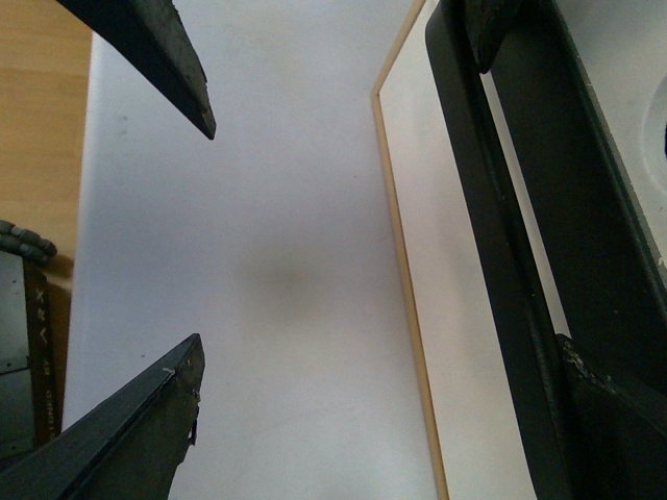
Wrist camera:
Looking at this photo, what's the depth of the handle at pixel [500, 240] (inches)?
3.9 inches.
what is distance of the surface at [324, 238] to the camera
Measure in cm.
26.8 centimetres.
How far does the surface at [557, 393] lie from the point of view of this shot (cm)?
8.7 centimetres.
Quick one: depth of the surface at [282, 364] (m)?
0.236 metres.
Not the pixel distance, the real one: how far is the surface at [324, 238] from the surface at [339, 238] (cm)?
1.0 centimetres.
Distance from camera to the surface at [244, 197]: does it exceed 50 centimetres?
Nope.
